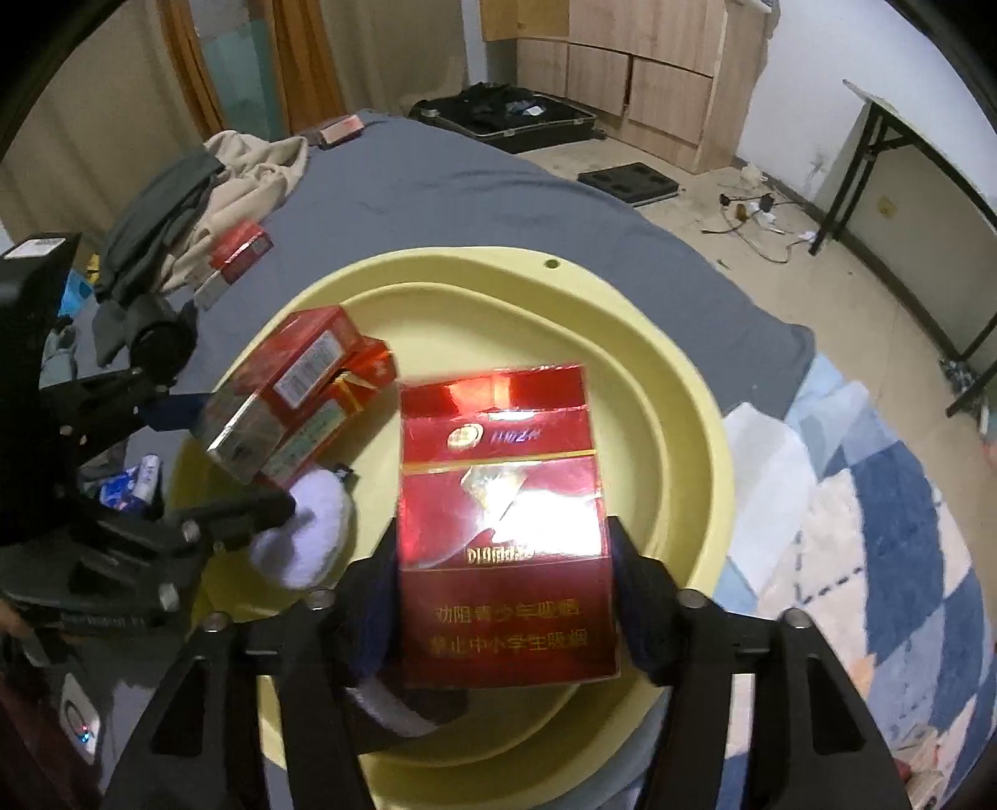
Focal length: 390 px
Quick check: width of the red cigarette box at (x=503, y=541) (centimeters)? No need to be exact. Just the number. 6
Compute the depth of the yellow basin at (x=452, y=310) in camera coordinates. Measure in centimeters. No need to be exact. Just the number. 22
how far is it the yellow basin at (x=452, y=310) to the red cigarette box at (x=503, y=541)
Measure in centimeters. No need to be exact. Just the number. 16
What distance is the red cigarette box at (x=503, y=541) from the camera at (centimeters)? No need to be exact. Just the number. 10
